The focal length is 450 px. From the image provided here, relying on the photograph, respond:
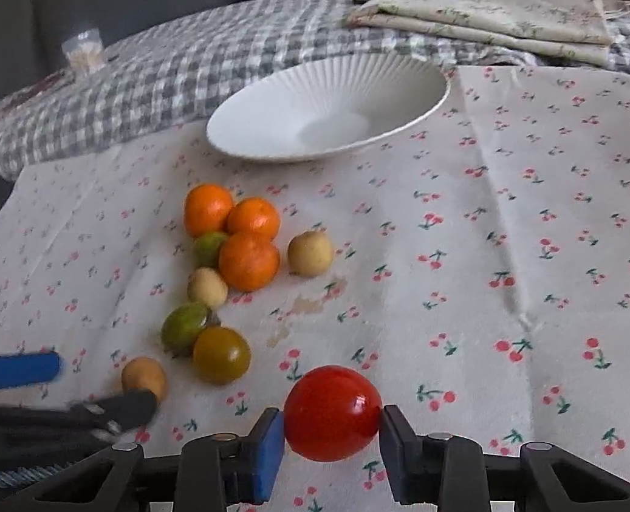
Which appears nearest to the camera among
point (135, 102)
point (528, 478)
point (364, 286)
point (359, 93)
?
point (528, 478)

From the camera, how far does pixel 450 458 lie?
8.1cm

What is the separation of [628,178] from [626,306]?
0.408ft

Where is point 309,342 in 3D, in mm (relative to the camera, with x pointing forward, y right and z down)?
(238, -3, 46)

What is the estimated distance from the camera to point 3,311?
34.3 centimetres

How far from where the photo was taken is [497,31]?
1.423ft

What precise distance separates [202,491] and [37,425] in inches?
4.31

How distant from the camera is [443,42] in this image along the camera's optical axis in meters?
0.451

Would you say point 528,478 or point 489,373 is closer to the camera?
point 528,478

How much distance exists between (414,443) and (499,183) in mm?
250

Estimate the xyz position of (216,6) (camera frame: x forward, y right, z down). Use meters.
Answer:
(0.911, -0.226, -0.574)

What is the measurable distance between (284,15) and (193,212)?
48.1 centimetres

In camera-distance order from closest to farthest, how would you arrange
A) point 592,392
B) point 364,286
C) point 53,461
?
point 53,461, point 592,392, point 364,286

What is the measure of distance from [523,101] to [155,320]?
367 millimetres

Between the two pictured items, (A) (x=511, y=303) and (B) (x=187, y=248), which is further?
(B) (x=187, y=248)

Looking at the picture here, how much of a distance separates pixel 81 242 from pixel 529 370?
1.256 ft

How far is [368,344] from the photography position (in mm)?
226

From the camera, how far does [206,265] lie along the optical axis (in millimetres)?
292

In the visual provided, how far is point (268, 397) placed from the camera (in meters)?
0.219

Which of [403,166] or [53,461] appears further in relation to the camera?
[403,166]

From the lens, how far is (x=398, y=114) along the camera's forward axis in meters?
0.382

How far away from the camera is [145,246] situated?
0.346 metres

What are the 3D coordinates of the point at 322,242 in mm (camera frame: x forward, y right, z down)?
(270, 4, -8)
